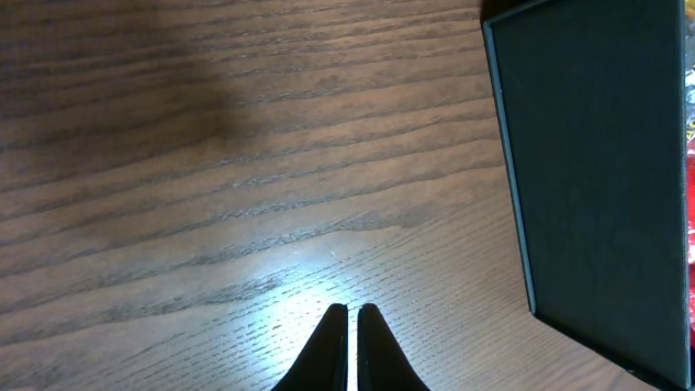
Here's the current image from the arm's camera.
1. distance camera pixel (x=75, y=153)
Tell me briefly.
The camera's distance to pixel (x=75, y=153) comes out to 124 millimeters.
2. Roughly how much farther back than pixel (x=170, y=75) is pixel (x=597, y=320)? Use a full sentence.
The depth of pixel (x=597, y=320) minus the depth of pixel (x=170, y=75) comes out to 52 millimeters.
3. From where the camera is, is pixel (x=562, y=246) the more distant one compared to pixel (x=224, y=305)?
Yep.
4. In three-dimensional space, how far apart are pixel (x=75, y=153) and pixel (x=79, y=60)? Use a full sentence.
Measured point to point, pixel (x=75, y=153) and pixel (x=79, y=60) are 31 millimeters apart.
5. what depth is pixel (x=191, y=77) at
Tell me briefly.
The distance from the camera to pixel (x=191, y=77) is 133 millimeters.
